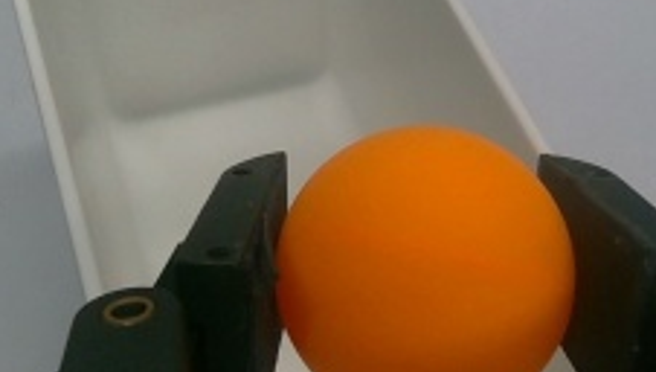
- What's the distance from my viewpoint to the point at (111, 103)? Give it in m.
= 0.234
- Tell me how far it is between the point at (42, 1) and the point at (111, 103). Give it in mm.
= 61
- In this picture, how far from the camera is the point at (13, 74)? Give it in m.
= 0.260
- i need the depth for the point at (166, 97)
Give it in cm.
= 24.2
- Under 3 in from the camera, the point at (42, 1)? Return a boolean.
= false
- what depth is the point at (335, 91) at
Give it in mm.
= 252
